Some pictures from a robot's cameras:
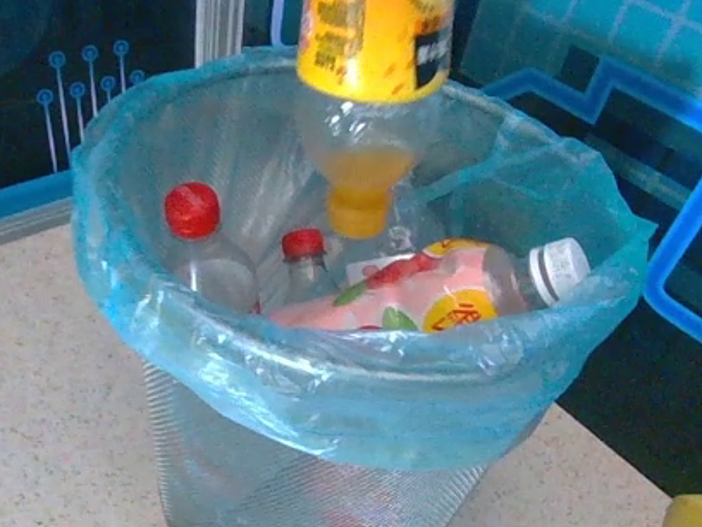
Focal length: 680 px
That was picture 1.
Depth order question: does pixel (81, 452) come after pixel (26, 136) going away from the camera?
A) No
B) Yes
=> A) No
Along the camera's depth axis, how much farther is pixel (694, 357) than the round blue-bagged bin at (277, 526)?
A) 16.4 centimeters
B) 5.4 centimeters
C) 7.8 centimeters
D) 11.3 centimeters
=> A) 16.4 centimeters
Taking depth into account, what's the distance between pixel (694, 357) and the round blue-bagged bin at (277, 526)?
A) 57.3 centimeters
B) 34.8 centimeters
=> B) 34.8 centimeters
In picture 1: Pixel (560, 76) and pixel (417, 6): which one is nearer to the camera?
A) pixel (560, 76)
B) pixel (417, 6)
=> B) pixel (417, 6)
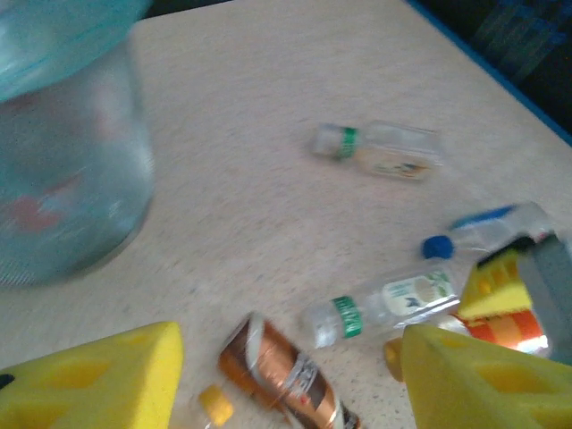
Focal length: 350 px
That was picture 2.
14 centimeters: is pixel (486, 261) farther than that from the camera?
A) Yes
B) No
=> A) Yes
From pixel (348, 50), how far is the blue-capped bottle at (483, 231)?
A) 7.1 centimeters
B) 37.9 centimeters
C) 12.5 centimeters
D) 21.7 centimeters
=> B) 37.9 centimeters
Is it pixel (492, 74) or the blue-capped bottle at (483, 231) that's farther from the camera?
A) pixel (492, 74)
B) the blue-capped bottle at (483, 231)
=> A) pixel (492, 74)
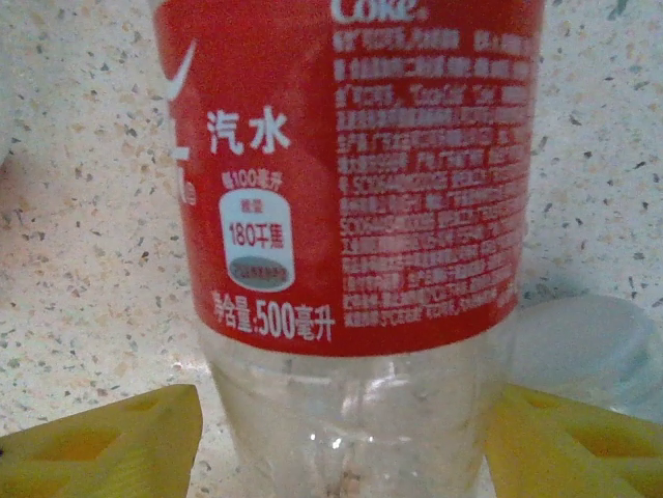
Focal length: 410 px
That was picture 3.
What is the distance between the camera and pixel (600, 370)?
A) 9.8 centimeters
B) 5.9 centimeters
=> A) 9.8 centimeters
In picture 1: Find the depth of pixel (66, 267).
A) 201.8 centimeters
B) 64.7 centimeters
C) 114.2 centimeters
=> B) 64.7 centimeters
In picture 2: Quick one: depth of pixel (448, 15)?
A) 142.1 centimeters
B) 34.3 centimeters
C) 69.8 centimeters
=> C) 69.8 centimeters
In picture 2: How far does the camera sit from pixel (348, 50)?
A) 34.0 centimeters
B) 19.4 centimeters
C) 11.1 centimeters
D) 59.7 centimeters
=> D) 59.7 centimeters
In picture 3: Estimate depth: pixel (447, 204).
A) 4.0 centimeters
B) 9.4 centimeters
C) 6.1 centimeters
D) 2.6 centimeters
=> C) 6.1 centimeters
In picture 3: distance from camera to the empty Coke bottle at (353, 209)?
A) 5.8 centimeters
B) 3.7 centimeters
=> A) 5.8 centimeters
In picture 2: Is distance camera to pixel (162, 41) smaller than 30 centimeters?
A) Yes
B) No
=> B) No
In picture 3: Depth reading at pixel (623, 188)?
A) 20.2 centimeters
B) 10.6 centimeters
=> B) 10.6 centimeters
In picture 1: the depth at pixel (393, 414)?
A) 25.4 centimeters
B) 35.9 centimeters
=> A) 25.4 centimeters
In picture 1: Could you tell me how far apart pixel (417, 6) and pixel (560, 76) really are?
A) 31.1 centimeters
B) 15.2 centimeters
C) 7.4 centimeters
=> A) 31.1 centimeters
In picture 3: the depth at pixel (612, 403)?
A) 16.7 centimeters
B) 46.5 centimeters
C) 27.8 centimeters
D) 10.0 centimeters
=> D) 10.0 centimeters
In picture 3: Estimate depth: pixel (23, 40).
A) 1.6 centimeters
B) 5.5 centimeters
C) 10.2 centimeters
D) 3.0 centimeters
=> C) 10.2 centimeters
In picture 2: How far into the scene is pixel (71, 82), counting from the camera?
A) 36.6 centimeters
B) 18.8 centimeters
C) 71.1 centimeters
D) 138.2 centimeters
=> B) 18.8 centimeters
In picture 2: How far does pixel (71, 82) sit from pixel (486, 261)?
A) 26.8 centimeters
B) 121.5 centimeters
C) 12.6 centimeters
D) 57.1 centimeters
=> A) 26.8 centimeters
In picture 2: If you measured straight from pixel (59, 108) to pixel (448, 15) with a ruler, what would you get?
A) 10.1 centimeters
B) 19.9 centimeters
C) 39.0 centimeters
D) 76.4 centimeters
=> D) 76.4 centimeters
